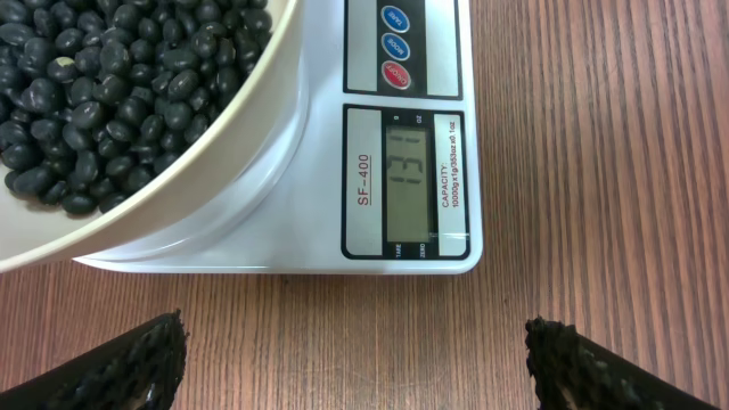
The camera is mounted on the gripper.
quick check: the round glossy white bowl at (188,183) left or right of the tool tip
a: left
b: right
a
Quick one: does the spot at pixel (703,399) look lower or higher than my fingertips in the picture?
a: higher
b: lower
b
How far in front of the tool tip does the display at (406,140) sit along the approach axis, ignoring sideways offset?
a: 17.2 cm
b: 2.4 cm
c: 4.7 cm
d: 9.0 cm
d
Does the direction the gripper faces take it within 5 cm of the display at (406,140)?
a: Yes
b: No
a
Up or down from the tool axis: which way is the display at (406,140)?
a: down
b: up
b
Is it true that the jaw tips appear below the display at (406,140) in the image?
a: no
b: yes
b
